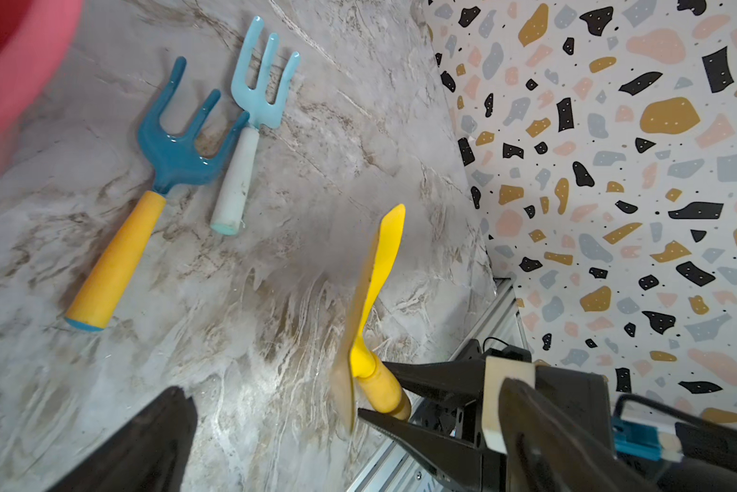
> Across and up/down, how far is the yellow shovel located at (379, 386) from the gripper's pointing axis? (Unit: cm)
Move the gripper 2.0cm right and 9.0cm down.
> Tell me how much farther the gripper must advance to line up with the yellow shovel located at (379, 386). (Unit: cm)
Around 7.2cm forward.
